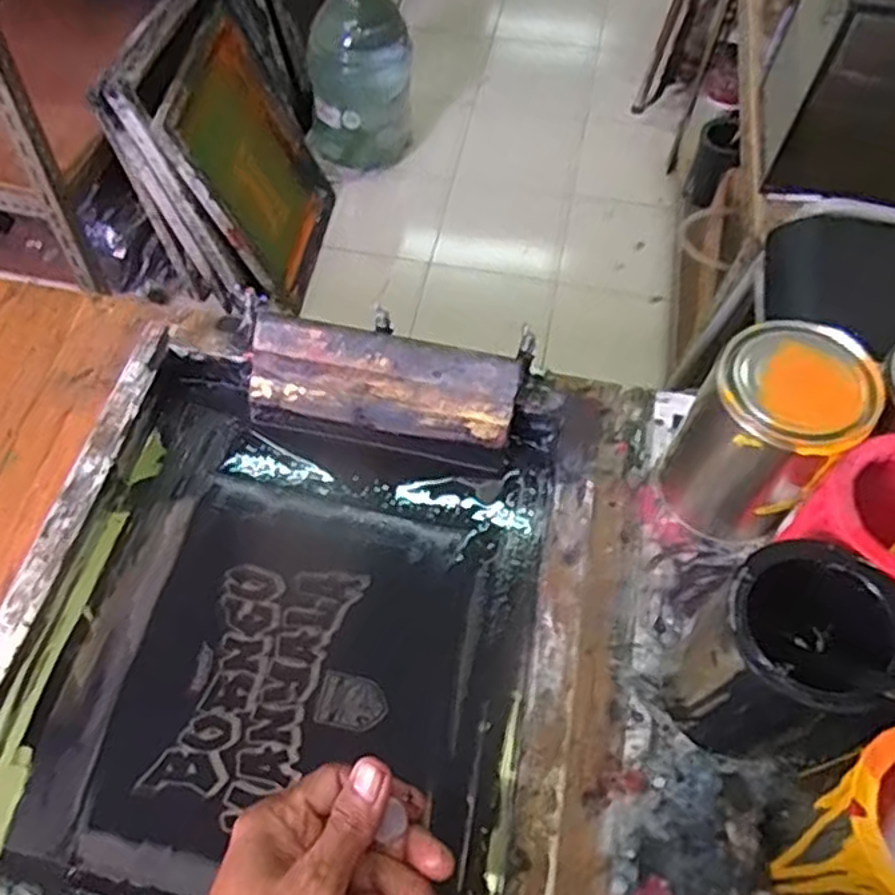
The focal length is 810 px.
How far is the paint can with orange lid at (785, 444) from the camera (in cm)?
62.5
